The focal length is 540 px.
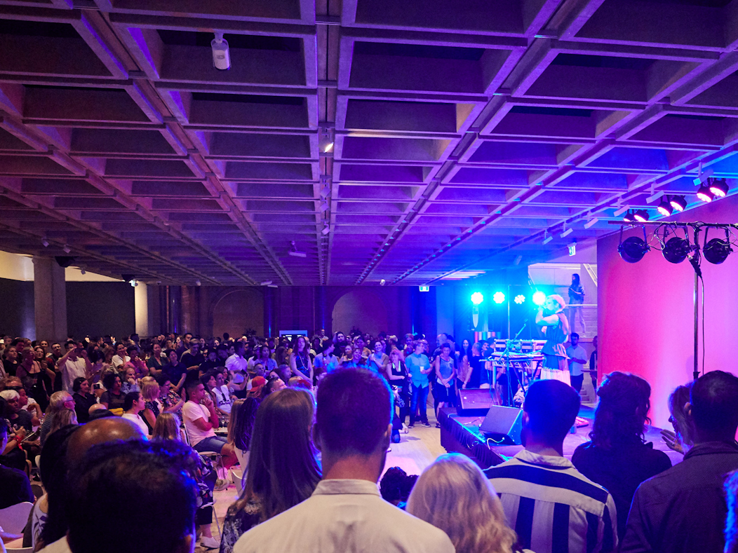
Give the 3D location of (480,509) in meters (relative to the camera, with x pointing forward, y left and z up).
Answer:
(1.52, -0.31, -0.66)

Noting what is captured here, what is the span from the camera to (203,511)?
4415 millimetres

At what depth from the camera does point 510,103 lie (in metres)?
3.65

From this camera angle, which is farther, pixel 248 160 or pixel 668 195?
pixel 668 195

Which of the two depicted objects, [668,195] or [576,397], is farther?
[668,195]

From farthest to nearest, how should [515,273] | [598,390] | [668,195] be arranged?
[515,273]
[668,195]
[598,390]

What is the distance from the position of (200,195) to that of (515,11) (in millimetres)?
4499

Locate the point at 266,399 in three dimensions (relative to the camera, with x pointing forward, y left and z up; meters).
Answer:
(2.14, 0.41, -0.49)

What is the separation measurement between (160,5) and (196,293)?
24.9 meters

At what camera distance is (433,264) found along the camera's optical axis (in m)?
15.1

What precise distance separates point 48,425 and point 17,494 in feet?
6.05

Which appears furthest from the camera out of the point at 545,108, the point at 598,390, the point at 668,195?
the point at 668,195

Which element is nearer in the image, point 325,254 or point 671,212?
point 671,212

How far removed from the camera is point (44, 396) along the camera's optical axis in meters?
8.32

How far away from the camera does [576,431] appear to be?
25.9 feet

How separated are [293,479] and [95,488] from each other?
3.64ft

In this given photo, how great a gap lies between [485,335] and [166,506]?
56.3 ft

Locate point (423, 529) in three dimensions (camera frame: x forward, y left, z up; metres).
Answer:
(1.15, -0.12, -0.54)

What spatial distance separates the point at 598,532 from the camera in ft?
6.04

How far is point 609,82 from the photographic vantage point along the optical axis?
3.64 m

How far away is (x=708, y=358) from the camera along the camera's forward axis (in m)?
7.04

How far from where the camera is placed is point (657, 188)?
251 inches

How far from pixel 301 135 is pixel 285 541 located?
164 inches
